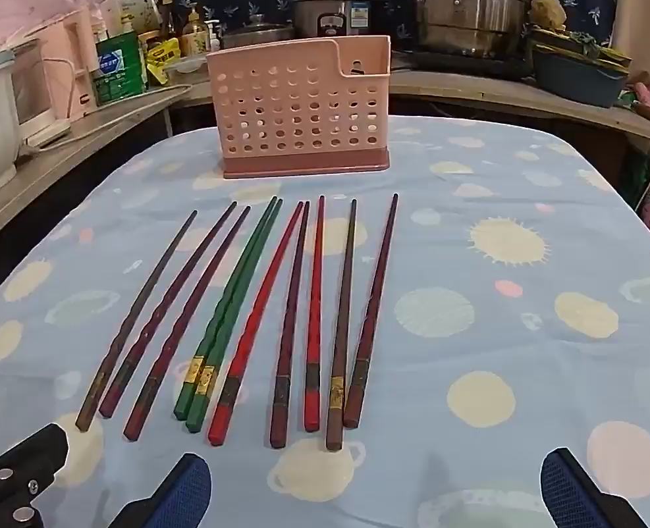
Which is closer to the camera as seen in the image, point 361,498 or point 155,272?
point 361,498

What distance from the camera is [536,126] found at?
0.762 m

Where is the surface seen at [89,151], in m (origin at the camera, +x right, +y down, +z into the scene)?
(-0.338, -0.176, 0.502)

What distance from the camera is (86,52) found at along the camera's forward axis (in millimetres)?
656

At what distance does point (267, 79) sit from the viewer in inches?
15.24

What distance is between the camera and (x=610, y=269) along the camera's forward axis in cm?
26.9

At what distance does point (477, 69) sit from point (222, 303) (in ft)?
2.808

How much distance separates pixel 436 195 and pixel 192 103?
61.3cm

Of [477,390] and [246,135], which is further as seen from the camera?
[246,135]

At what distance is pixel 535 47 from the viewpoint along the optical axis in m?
0.749

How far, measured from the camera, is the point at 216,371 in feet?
0.723

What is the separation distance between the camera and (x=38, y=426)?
7.84 inches

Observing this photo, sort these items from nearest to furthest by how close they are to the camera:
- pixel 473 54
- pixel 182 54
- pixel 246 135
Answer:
pixel 246 135, pixel 473 54, pixel 182 54

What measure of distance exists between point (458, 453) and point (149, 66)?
1.221 metres

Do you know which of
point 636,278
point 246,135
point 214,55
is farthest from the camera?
point 246,135

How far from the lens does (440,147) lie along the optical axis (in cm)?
48.8

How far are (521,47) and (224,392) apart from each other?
1.054 metres

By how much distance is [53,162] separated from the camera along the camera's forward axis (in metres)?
0.462

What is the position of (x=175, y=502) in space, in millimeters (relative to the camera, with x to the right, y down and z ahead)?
(-38, 55, 82)

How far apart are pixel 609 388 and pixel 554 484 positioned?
137 mm

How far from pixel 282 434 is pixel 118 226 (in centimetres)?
31.9

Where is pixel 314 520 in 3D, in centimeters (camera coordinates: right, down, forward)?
(-0.7, 10.7, 14.8)

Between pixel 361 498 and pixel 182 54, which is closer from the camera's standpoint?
pixel 361 498
